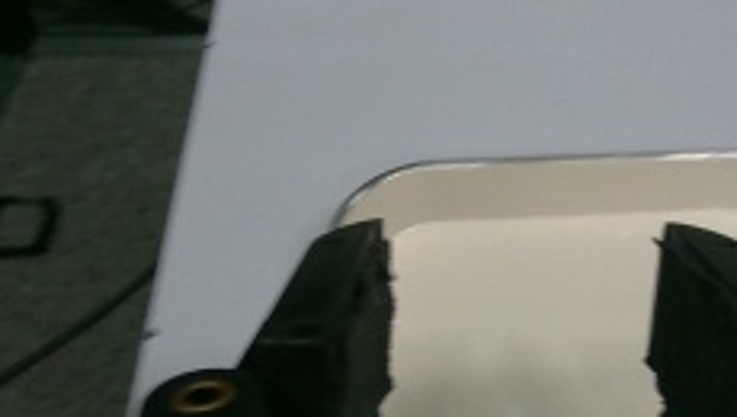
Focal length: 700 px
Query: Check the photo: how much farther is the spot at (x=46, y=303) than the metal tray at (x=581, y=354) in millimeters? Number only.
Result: 767
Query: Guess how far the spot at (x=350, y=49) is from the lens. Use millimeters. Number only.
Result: 266
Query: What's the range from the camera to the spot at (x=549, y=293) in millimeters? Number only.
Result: 188
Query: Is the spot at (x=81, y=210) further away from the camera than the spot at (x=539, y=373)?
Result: yes
